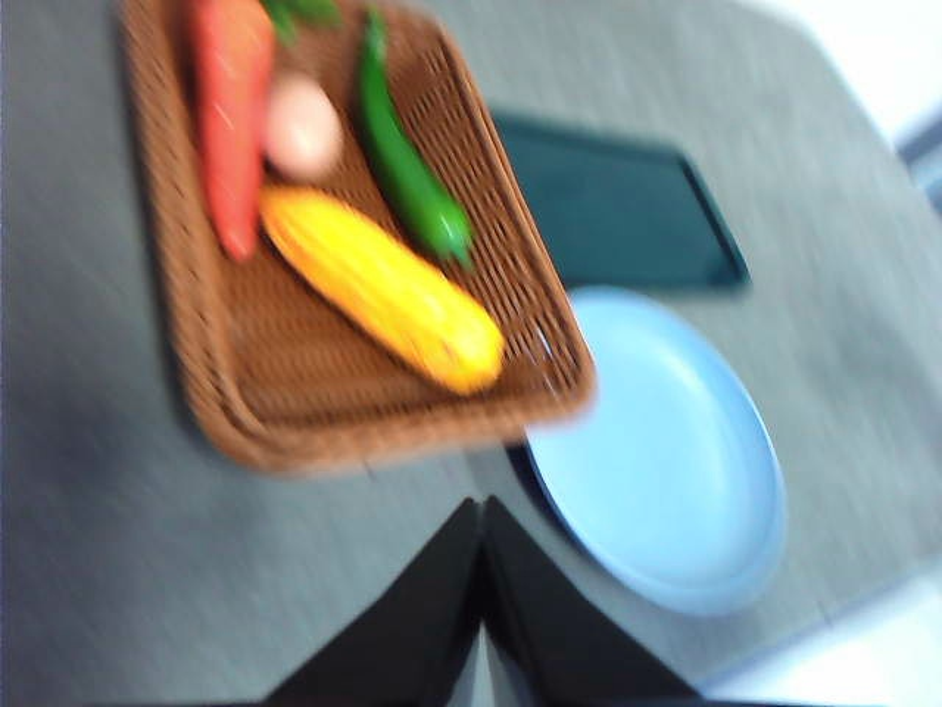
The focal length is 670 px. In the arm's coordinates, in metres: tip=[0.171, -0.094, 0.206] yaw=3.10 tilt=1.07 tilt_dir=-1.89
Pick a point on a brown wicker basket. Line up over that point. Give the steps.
Brown wicker basket: at (199, 361)
Where the gripper would land: (261, 697)
Error right in the picture: about -0.057 m
Error up in the picture: about 0.097 m
Picture right, in the arm's axes = (cos(yaw), sin(yaw)) = (cos(3.10), sin(3.10)) = (-0.999, 0.042)
Picture up, in the arm's axes = (-sin(yaw), cos(yaw)) = (-0.042, -0.999)
Move = error right * picture right + error up * picture up = -0.057 * (-0.999, 0.042) + 0.097 * (-0.042, -0.999) = (0.053, -0.099) m
New position = tip + move = (0.171, -0.094) + (0.053, -0.099) = (0.224, -0.193) m
Distance to move = sqrt(0.053^2 + (-0.099)^2) = 0.112 m
Already lined up (within 0.02 m)? 0.112 >= 0.02, so no
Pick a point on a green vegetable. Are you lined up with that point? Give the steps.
Green vegetable: at (412, 177)
Where the gripper would land: (261, 697)
Error right in the picture: about 0.022 m
Error up in the picture: about 0.266 m
Picture right, in the arm's axes = (cos(yaw), sin(yaw)) = (cos(3.10), sin(3.10)) = (-0.999, 0.042)
Picture up, in the arm's axes = (-sin(yaw), cos(yaw)) = (-0.042, -0.999)
Move = error right * picture right + error up * picture up = 0.022 * (-0.999, 0.042) + 0.266 * (-0.042, -0.999) = (-0.033, -0.265) m
New position = tip + move = (0.171, -0.094) + (-0.033, -0.265) = (0.138, -0.359) m
Distance to move = sqrt((-0.033)^2 + (-0.265)^2) = 0.267 m
Lined up (within 0.02 m)? 0.267 >= 0.02, so no
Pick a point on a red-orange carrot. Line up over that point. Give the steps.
Red-orange carrot: at (228, 118)
Where the gripper would land: (261, 697)
Error right in the picture: about -0.077 m
Error up in the picture: about 0.243 m
Picture right, in the arm's axes = (cos(yaw), sin(yaw)) = (cos(3.10), sin(3.10)) = (-0.999, 0.042)
Picture up, in the arm's axes = (-sin(yaw), cos(yaw)) = (-0.042, -0.999)
Move = error right * picture right + error up * picture up = -0.077 * (-0.999, 0.042) + 0.243 * (-0.042, -0.999) = (0.067, -0.246) m
New position = tip + move = (0.171, -0.094) + (0.067, -0.246) = (0.238, -0.340) m
Distance to move = sqrt(0.067^2 + (-0.246)^2) = 0.255 m
Already lined up (within 0.02 m)? 0.255 >= 0.02, so no
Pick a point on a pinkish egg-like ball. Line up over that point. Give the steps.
Pinkish egg-like ball: at (302, 125)
Where the gripper would land: (261, 697)
Error right in the picture: about -0.044 m (measured parallel to the ground, though from here the point appears right of the landing spot)
Error up in the picture: about 0.257 m
Picture right, in the arm's axes = (cos(yaw), sin(yaw)) = (cos(3.10), sin(3.10)) = (-0.999, 0.042)
Picture up, in the arm's axes = (-sin(yaw), cos(yaw)) = (-0.042, -0.999)
Move = error right * picture right + error up * picture up = -0.044 * (-0.999, 0.042) + 0.257 * (-0.042, -0.999) = (0.033, -0.259) m
New position = tip + move = (0.171, -0.094) + (0.033, -0.259) = (0.204, -0.353) m
Distance to move = sqrt(0.033^2 + (-0.259)^2) = 0.261 m
Already lined up (within 0.02 m)? 0.261 >= 0.02, so no
